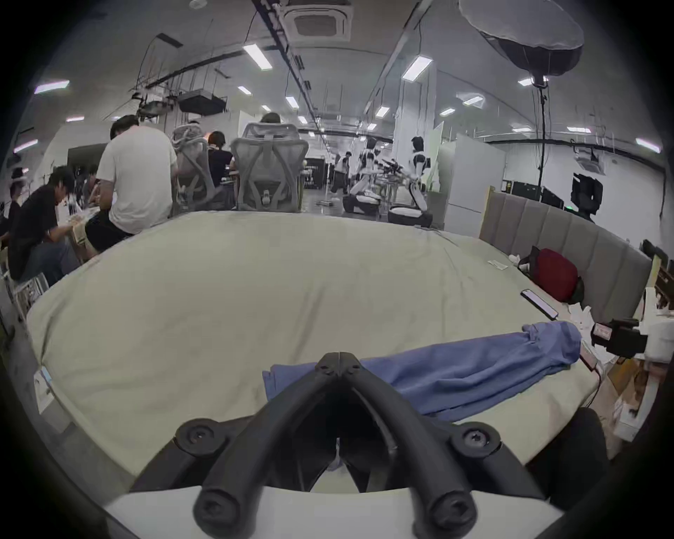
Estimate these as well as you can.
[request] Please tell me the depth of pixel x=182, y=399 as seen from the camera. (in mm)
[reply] Its depth is about 154 millimetres.
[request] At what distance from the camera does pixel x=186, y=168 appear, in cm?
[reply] Pixel x=186, y=168 sits about 116.2 centimetres away.
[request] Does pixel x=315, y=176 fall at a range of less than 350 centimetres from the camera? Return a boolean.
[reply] false
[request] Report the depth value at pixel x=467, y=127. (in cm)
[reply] 488.8 centimetres or so.
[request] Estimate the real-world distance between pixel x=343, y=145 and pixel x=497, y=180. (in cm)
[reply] About 552.0 centimetres, straight-line.
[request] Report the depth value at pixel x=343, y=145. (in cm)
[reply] I'd estimate 634.0 centimetres.
